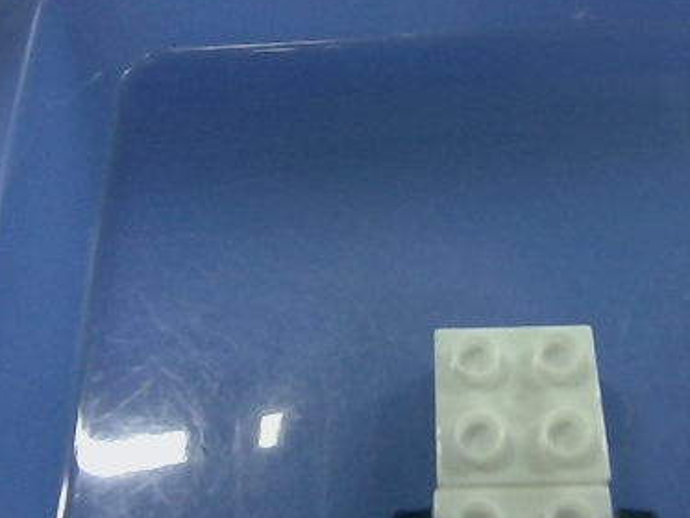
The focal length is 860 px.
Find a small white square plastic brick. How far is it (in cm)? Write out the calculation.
Position in the image: (520, 420)
Opposite edges: (437, 407), (600, 404)
Size in pixels = √((600 − 437)² + (407 − 404)²) = 163 px
True size ≈ 3.1 cm
Depth = focal length × true size / size in pixels = 860 × 3.1 / 163 = 16.4 cm
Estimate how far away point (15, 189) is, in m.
0.185
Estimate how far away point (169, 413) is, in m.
0.183
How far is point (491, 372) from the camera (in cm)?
16.5
